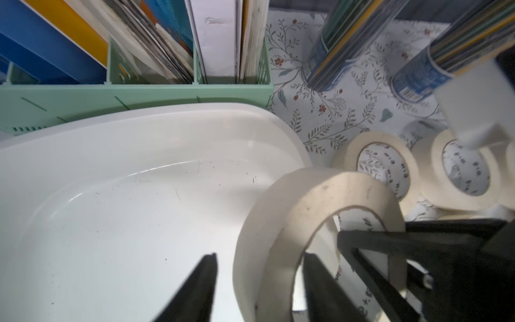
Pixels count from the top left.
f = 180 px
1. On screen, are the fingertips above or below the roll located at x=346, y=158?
below
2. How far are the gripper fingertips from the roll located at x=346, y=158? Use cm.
20.0
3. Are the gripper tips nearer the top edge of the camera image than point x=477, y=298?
yes
